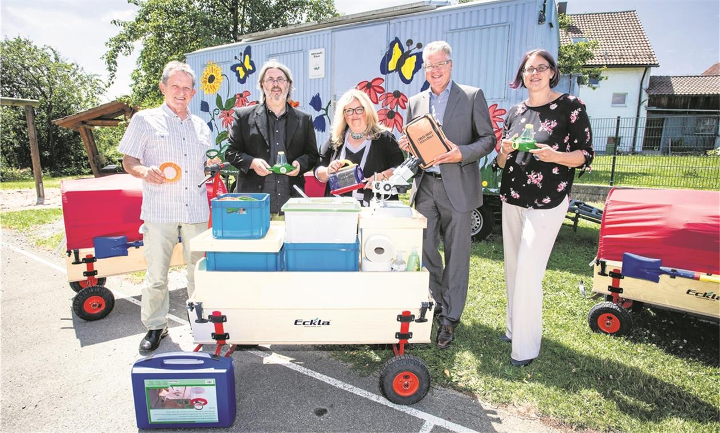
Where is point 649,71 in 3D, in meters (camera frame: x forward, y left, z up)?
(25.03, -17.73, 8.89)

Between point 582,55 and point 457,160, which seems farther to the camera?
point 582,55

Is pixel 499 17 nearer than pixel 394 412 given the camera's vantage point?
No

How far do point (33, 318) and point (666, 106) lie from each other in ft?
119

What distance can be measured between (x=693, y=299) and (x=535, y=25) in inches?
150

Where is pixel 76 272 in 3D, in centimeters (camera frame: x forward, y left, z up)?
(378, 263, -51)

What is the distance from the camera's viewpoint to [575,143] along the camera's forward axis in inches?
110

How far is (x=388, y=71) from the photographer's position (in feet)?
21.6

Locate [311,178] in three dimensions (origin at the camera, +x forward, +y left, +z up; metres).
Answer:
(5.03, 0.59, 0.47)

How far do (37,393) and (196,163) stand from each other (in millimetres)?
1877

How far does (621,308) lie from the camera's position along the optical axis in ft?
11.0

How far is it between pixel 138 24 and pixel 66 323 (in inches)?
827

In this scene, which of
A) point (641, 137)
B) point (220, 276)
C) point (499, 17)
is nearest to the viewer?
point (220, 276)

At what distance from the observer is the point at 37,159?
1045 centimetres

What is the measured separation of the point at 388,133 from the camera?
11.3ft

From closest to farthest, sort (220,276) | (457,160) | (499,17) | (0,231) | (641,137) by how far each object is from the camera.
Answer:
(220,276)
(457,160)
(499,17)
(0,231)
(641,137)

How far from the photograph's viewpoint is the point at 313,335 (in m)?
2.37

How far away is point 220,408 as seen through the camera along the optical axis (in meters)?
2.27

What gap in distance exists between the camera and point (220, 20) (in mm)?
20250

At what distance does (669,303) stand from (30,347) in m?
5.09

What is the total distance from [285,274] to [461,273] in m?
1.59

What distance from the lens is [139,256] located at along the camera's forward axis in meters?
4.00

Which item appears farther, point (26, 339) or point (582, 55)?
point (582, 55)
